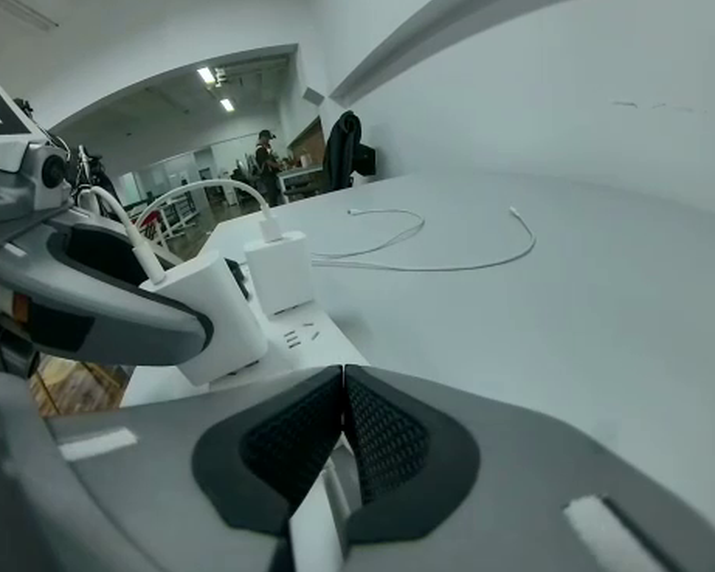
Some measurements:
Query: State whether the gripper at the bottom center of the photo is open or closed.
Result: The gripper is closed, with its fingertips touching.
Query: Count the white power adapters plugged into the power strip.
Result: There are two white power adapters.
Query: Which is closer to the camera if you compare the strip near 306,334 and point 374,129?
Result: The strip near 306,334.
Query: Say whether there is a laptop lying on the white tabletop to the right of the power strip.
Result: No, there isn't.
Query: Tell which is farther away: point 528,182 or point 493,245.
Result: Point 528,182.
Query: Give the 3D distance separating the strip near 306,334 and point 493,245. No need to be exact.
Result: 26 cm.
